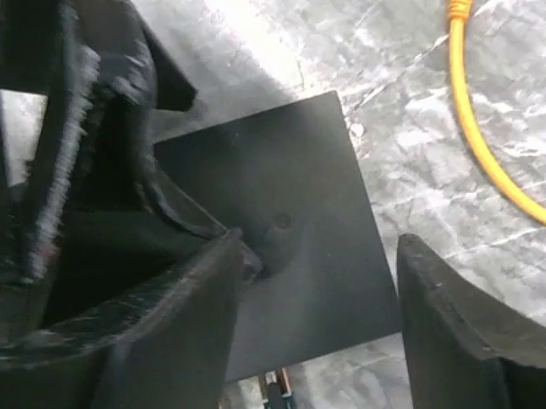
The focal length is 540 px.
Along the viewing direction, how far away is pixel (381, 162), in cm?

23.6 centimetres

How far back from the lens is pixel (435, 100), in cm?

23.4 centimetres

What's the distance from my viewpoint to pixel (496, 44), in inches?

9.1 inches

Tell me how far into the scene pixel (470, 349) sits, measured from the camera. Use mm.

69 millimetres

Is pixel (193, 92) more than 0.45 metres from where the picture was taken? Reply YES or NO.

NO

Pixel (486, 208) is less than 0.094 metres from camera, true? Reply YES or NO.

NO

